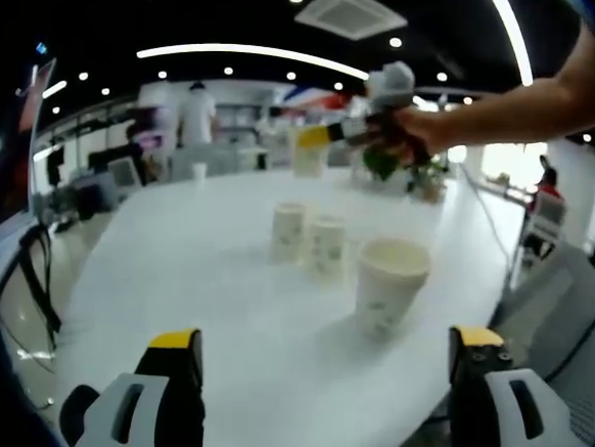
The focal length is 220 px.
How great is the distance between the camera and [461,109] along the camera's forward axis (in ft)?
0.728

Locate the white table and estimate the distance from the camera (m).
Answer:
[194, 273], 0.316 m

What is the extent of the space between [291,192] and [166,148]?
2707 mm

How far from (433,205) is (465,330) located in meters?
0.843

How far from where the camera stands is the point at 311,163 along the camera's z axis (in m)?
0.332

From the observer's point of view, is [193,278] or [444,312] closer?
[444,312]

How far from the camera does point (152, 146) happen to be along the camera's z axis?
2.368m

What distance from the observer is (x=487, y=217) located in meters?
0.687

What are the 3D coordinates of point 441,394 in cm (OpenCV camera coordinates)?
(13.6, 16.5, 12.7)

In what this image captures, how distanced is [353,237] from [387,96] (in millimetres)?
292

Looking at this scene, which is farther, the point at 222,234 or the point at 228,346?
the point at 222,234

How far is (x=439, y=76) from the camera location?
129.54 inches

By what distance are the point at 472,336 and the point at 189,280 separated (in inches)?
13.42

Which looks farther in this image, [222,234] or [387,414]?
[222,234]

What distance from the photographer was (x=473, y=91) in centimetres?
296.1

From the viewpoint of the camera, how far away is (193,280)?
0.300 metres

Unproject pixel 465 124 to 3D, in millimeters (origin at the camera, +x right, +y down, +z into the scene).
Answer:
(236, -151, 221)

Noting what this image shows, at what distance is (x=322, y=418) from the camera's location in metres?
0.126
